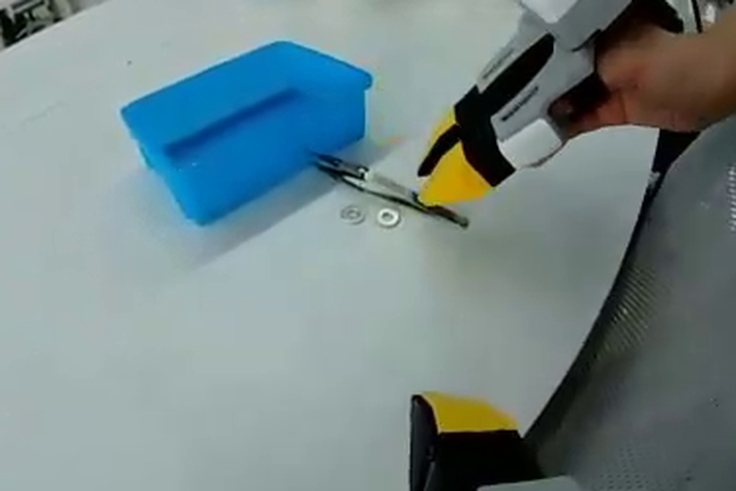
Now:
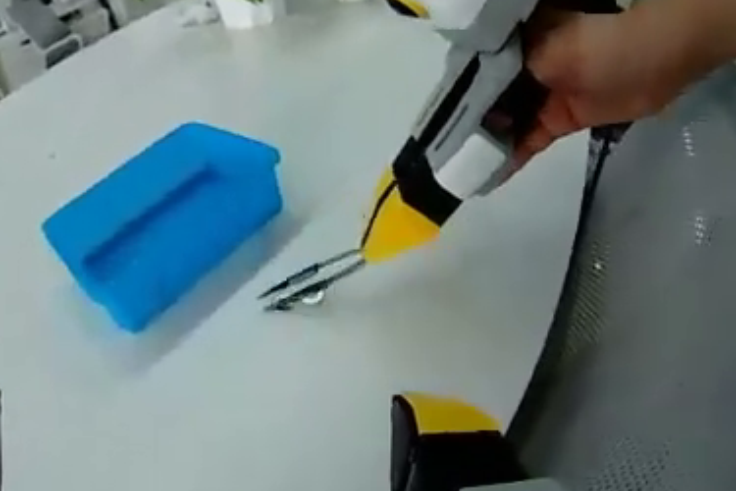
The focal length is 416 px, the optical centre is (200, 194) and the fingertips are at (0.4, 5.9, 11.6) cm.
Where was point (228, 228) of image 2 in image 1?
[307, 145]
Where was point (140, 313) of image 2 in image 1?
[210, 207]
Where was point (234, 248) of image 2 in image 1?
[311, 164]
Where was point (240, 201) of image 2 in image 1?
[321, 122]
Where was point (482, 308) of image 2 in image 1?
[539, 271]
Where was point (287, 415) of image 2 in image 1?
[348, 331]
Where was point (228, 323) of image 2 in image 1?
[299, 230]
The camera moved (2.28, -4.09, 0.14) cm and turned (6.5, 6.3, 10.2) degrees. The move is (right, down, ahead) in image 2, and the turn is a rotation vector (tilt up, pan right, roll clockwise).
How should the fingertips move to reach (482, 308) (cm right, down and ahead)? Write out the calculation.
In image 1: (539, 271)
Lens distortion: too large to triangulate
Depth by eye ≈ 20.6 cm
Right of the camera ≈ 17.3 cm
Down from the camera ≈ 7.0 cm
Offset = (right, down, depth) - fingertips = (17.3, 7.0, 20.6) - (0.4, 5.9, 11.6) = (16.9, 1.1, 9.0) cm
Between the fingers? no
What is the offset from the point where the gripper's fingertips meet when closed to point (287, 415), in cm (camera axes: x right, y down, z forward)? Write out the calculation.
In image 1: (348, 331)
Lens distortion: too large to triangulate
Depth by eye ≈ 20.4 cm
Right of the camera ≈ 4.8 cm
Down from the camera ≈ 12.3 cm
Offset = (right, down, depth) - fingertips = (4.8, 12.3, 20.4) - (0.4, 5.9, 11.6) = (4.4, 6.4, 8.8) cm
Between the fingers? no
